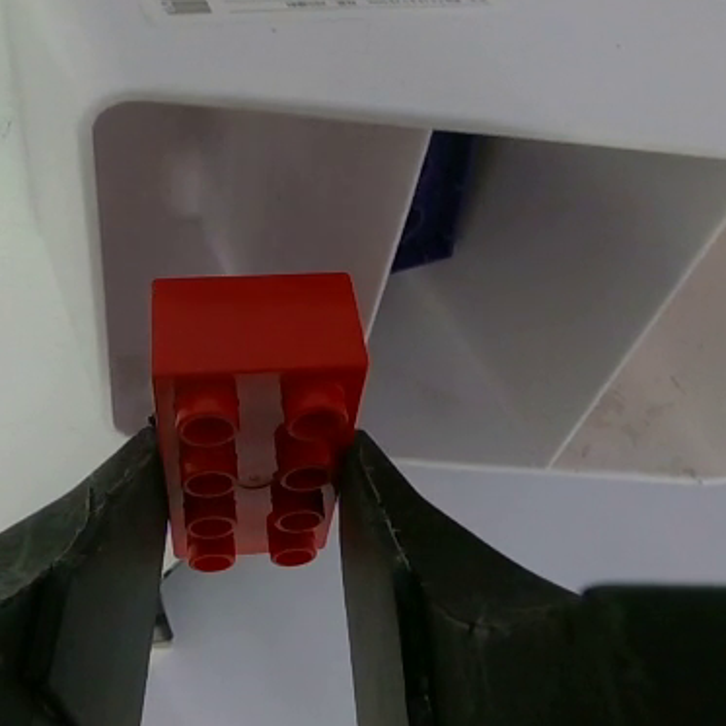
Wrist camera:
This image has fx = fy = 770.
Query: Not the length, the width: how wide is the red lego brick?
Result: 3.1 cm
Query: Please determine how far apart the red lego brick located at (255, 341) and the white container located at (421, 41) are.
Result: 6.0 cm
